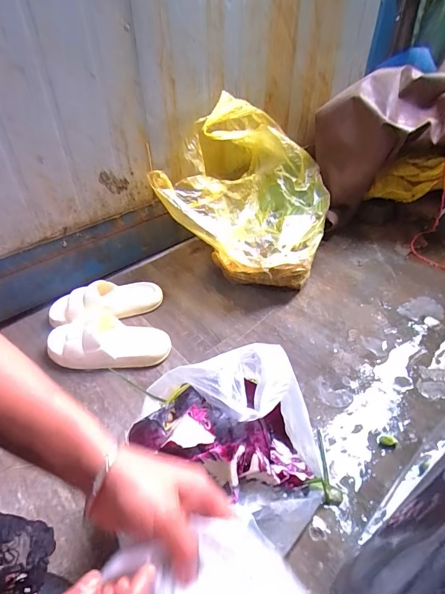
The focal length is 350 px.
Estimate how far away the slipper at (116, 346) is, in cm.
70.1
